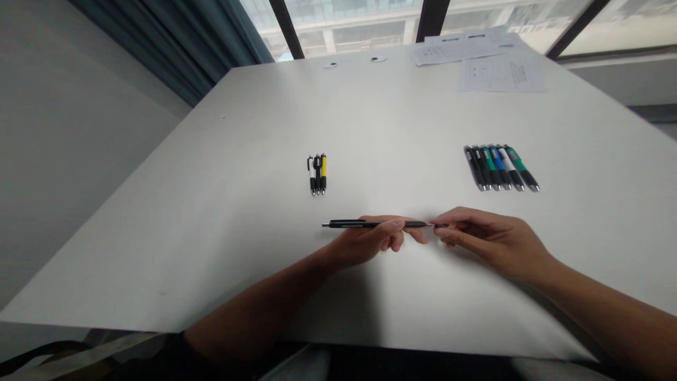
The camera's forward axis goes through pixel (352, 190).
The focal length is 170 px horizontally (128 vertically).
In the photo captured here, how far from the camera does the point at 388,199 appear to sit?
0.335m

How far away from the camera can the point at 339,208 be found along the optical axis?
31.6 centimetres

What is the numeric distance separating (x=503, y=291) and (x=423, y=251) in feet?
0.364

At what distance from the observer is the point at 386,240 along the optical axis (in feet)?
0.825

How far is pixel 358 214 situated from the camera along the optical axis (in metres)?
0.302

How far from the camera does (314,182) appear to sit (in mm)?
350

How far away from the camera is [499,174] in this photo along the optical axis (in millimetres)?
311

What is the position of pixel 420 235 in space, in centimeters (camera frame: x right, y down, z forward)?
(9.0, 7.9, 21.9)

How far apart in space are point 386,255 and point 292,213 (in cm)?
19.6

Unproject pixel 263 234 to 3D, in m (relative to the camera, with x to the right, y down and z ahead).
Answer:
(-0.159, 0.106, 0.297)

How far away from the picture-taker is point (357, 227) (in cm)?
20.9

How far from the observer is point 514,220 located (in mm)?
183

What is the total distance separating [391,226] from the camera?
19.3 cm

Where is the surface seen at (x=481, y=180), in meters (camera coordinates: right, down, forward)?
(0.242, -0.025, 0.308)

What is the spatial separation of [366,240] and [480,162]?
313 mm
